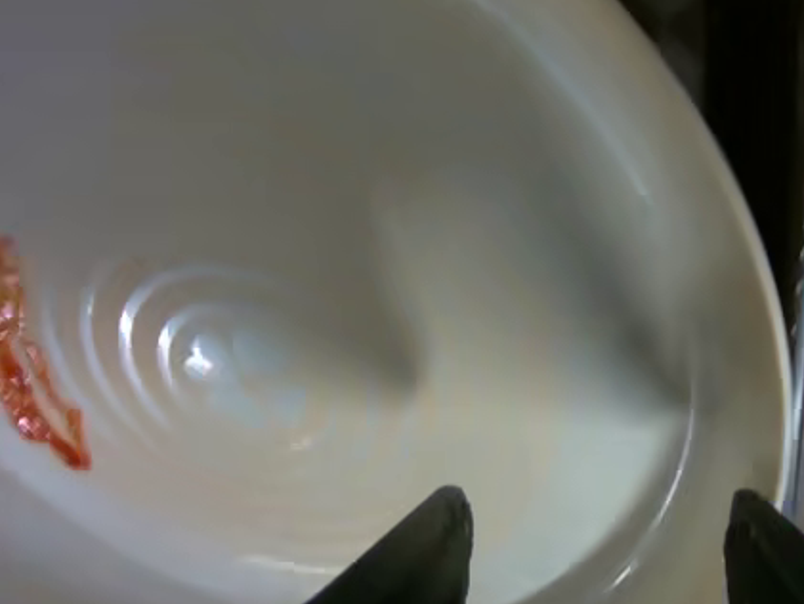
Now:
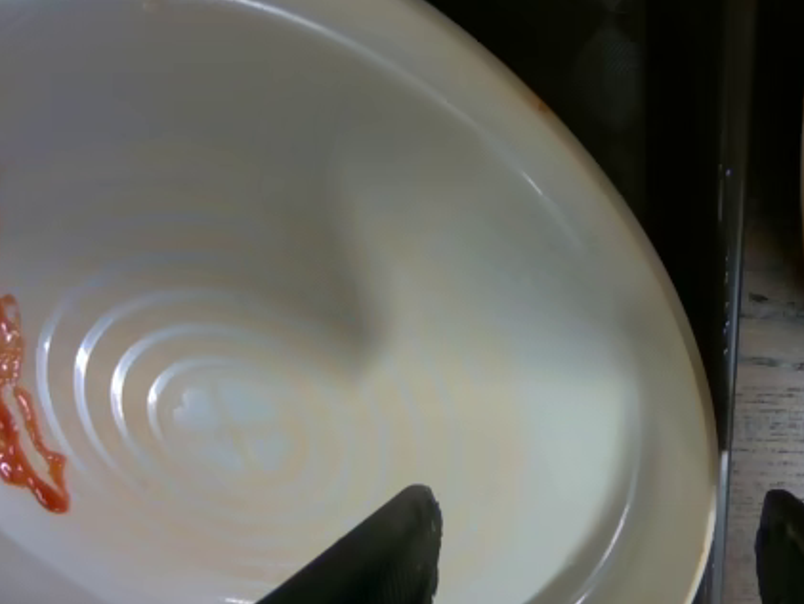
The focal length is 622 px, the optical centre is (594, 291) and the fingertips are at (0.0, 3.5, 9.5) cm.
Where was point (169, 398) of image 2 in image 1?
[179, 348]
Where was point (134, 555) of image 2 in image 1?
[160, 509]
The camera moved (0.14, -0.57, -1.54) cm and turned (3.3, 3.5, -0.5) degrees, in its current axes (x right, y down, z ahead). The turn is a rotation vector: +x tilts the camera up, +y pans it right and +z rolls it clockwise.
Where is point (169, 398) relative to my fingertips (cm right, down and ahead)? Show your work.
Match in image 1: (179, 348)
Lens distortion: small
With the camera's turn undone = (179, 348) rotated by (-3.3, -3.5, 0.5) degrees = (118, 384)
Shift in x = 118 - 169 = -51 px
Pixels from centre = 118 - 594 = -476 px
Depth = (focal length * move right - pixels from centre * move ahead) / shift = (622 * 0.14 - (-476) * (-1.54)) / (-51) = (87.08 - 733.04) / (-51) = -645.96 / (-51) = 12.7 cm
Right of the camera = (x - centre x) * depth / focal length = (169 - 594) * 12.7 / 622 = -8.7 cm
Down from the camera = (y - centre y) * depth / focal length = (398 - 291) * 12.7 / 622 = 2.2 cm
From the fingertips = (right, down, depth) - fingertips = (-8.7, 2.2, 12.7) - (0.0, 3.5, 9.5) = (-8.7, -1.3, 3.2) cm
If I closed now, would that point be between the fingertips? no
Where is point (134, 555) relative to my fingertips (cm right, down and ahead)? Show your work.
Match in image 1: (160, 509)
Lens distortion: small
With the camera's turn undone = (160, 509) rotated by (-3.3, -3.5, 0.5) degrees = (88, 557)
Shift in x = 88 - 134 = -46 px
Pixels from centre = 88 - 594 = -506 px
Depth = (focal length * move right - pixels from centre * move ahead) / shift = (622 * 0.14 - (-506) * (-1.54)) / (-46) = (87.08 - 779.24) / (-46) = -692.16 / (-46) = 15.0 cm
Right of the camera = (x - centre x) * depth / focal length = (134 - 594) * 15.0 / 622 = -11.1 cm
Down from the camera = (y - centre y) * depth / focal length = (555 - 291) * 15.0 / 622 = 6.4 cm
From the fingertips = (right, down, depth) - fingertips = (-11.1, 6.4, 15.0) - (0.0, 3.5, 9.5) = (-11.1, 2.9, 5.5) cm
If I closed now, would that point be between the fingertips? no
